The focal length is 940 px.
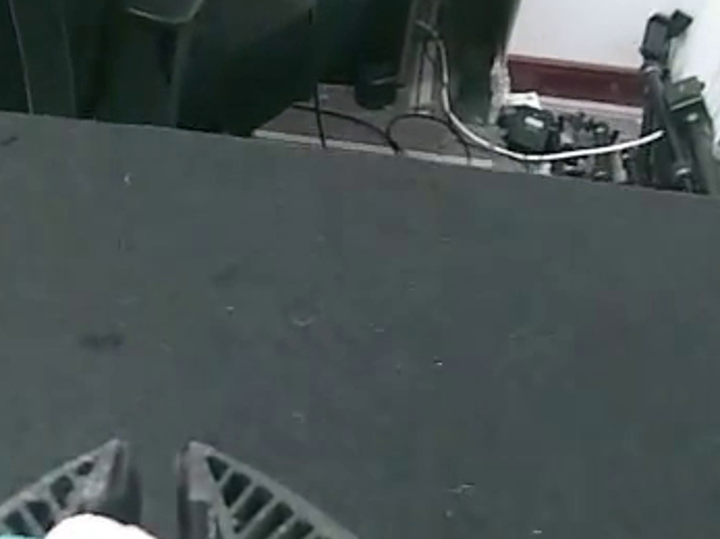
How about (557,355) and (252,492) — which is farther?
(557,355)

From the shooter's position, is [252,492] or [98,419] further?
[98,419]

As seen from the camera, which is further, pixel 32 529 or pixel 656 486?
pixel 656 486

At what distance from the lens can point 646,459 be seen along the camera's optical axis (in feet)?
0.91

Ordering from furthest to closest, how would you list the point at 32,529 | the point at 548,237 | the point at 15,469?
the point at 548,237
the point at 15,469
the point at 32,529

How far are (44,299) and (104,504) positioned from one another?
18.9 cm

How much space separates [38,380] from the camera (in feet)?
0.89

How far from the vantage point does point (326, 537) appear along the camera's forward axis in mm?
110

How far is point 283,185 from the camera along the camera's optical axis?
332mm

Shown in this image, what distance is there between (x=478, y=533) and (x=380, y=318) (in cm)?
7.4

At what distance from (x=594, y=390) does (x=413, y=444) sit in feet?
0.19

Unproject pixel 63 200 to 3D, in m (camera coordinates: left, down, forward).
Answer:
(0.103, -0.025, 0.319)

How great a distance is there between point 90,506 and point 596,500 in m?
0.18

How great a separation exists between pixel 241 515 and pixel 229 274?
0.629 ft

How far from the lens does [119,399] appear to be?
271mm

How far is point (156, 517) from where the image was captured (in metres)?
0.25

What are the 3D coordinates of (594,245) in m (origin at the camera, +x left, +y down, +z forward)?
(-0.077, -0.008, 0.326)

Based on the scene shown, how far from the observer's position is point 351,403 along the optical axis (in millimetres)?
278

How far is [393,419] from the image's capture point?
276 mm

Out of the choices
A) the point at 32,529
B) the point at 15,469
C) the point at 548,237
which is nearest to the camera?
the point at 32,529

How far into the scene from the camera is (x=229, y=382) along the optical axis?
27.8 cm

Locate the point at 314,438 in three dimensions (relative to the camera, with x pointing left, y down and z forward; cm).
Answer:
(1.3, 4.9, 26.9)

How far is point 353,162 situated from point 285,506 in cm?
23.6
